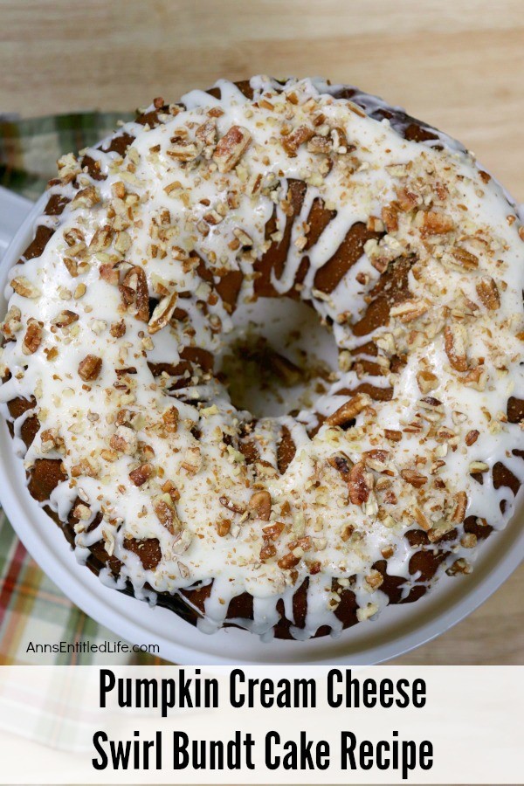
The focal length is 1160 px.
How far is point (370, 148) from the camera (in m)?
0.48
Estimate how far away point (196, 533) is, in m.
0.47
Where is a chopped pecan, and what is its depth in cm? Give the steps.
Location: (136, 293)
Edge pixels: (132, 267), (141, 321)
Apparent span = √((141 - 132)² + (321 - 267)²) = 55 px
Actual span ≈ 2.3 cm
Depth = focal length × actual span / apparent span = 1160 × 2.3 / 55 = 48.5 cm
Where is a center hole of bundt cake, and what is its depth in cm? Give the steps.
Location: (277, 357)
Edge pixels: (251, 412), (304, 303)
Apparent span = √((304 - 251)² + (412 - 303)²) = 121 px
Actual span ≈ 6.0 cm
Depth = focal length × actual span / apparent span = 1160 × 6.0 / 121 = 57.5 cm
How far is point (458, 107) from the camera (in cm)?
60.8
